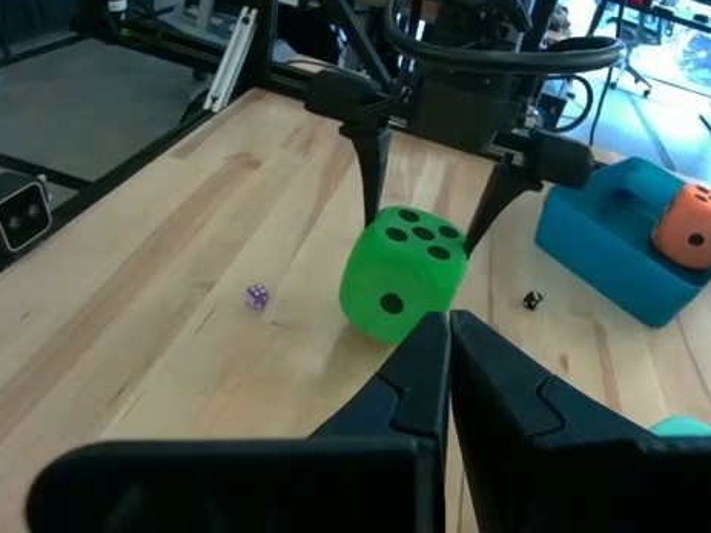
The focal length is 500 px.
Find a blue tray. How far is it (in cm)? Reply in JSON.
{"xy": [636, 194], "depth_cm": 72.1}
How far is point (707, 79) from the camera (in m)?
4.109
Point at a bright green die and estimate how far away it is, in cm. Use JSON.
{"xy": [407, 258], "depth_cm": 33.7}
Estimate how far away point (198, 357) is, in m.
0.353
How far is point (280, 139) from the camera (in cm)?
62.9
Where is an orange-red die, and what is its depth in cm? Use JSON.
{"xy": [697, 232], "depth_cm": 59.6}
